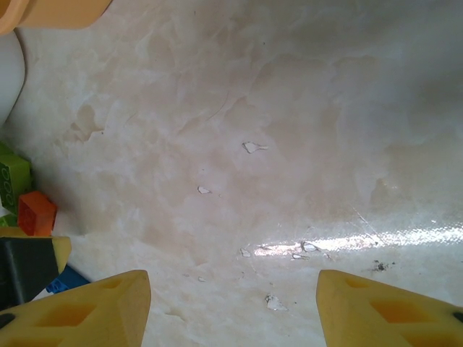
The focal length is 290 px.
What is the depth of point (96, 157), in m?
0.25
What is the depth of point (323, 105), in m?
0.15
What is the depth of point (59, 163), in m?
0.29
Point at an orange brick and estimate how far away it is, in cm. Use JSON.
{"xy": [37, 211], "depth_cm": 29.6}
